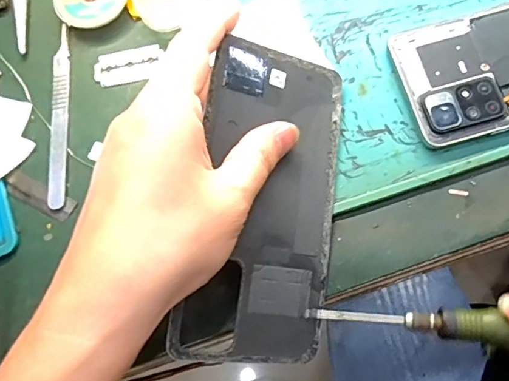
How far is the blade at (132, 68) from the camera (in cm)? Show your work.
Opposite edges: (93, 67), (163, 53)
True span ≈ 4.3 cm
Apparent span = √((163 - 93)² + (67 - 53)²) = 71 px
Focal length ≈ 470 px
Distance from the camera = focal length · true span / apparent span = 470 · 4.3 / 71 = 28.5 cm
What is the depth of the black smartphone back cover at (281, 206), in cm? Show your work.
Opposite edges: (292, 55), (237, 362)
True span ≈ 15.9 cm
Apparent span = √((292 - 237)² + (362 - 55)²) = 312 px
Distance from the camera = focal length · true span / apparent span = 470 · 15.9 / 312 = 24.0 cm
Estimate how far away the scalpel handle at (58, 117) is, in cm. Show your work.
Opposite edges: (63, 23), (56, 209)
True span ≈ 10.9 cm
Apparent span = √((63 - 56)² + (209 - 23)²) = 186 px
Distance from the camera = focal length · true span / apparent span = 470 · 10.9 / 186 = 27.5 cm
